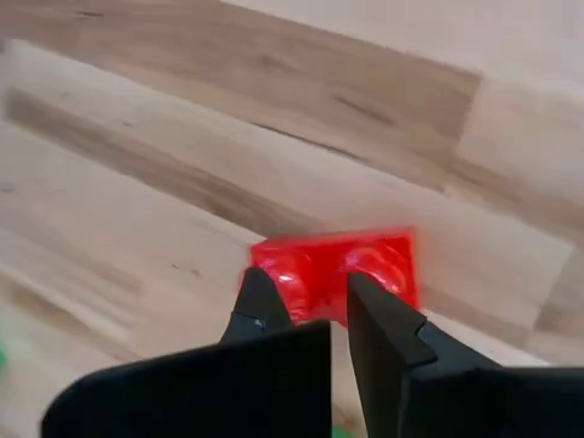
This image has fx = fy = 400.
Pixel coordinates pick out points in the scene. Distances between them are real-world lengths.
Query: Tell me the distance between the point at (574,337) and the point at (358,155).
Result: The Euclidean distance from the point at (574,337) to the point at (358,155) measures 10.1 centimetres.
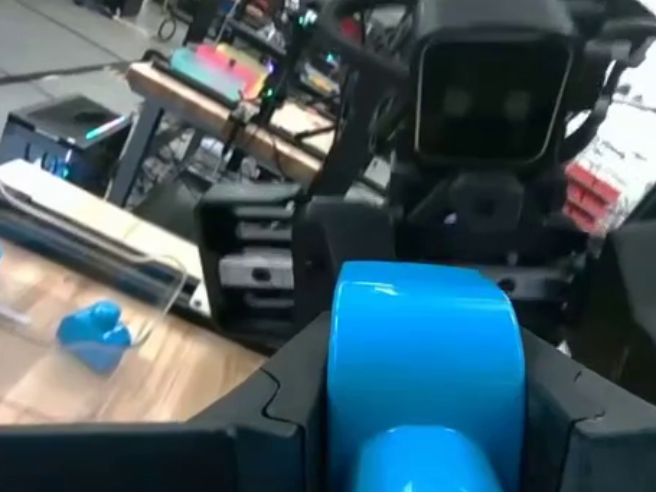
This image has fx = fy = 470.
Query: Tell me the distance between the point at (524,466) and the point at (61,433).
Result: The Euclidean distance from the point at (524,466) to the point at (61,433) measures 6.7 centimetres.
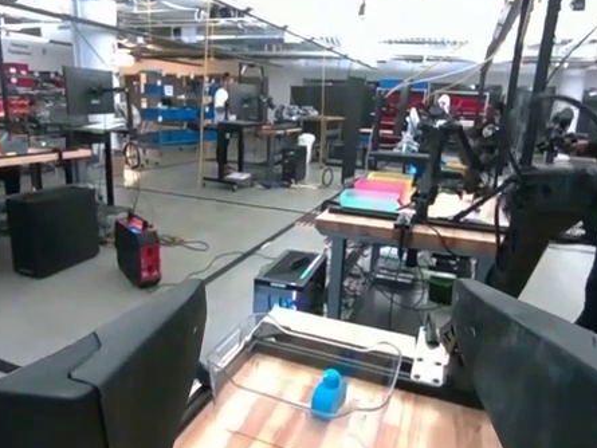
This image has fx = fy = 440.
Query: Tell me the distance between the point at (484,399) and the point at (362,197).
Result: The Euclidean distance from the point at (484,399) to the point at (362,197) measures 206.4 centimetres.
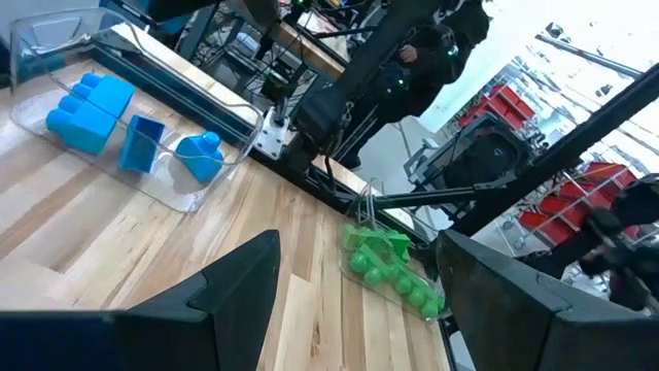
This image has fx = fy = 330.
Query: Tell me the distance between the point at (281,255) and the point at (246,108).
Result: The Euclidean distance from the point at (281,255) to the point at (246,108) measures 35.2 centimetres.
